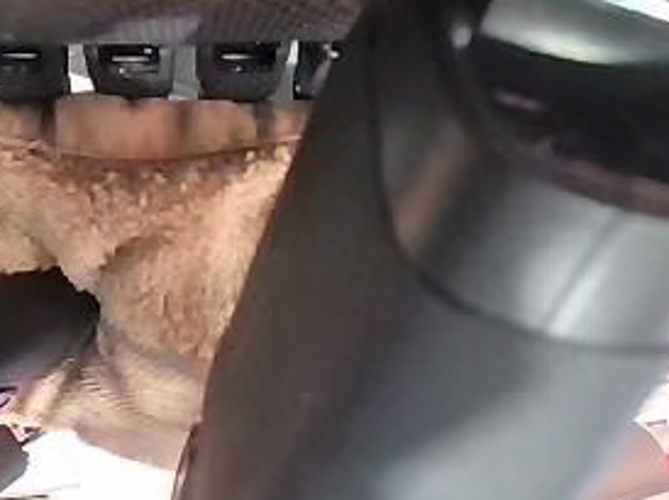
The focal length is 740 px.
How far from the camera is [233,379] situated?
7.8 centimetres

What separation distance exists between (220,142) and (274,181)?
0.011 meters

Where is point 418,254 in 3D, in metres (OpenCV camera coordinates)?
(0.006, 0.000, 0.059)

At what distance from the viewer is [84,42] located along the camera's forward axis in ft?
0.282

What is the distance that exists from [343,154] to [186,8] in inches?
0.93

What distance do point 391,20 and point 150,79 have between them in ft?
0.190

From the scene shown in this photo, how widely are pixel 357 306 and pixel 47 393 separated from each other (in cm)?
11.6

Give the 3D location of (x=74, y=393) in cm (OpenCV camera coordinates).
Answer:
(-5.7, 3.2, 15.6)

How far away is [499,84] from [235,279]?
0.226ft

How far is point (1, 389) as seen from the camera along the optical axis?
0.135 metres

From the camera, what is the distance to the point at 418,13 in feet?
0.207

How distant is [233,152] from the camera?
0.387 feet

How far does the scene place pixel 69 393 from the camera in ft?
0.514

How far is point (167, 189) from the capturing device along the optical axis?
118mm

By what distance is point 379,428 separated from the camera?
65mm

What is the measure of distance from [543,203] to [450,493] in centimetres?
2.8

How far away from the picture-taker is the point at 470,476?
0.066m

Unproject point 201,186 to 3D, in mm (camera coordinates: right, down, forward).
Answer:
(-21, -10, 118)
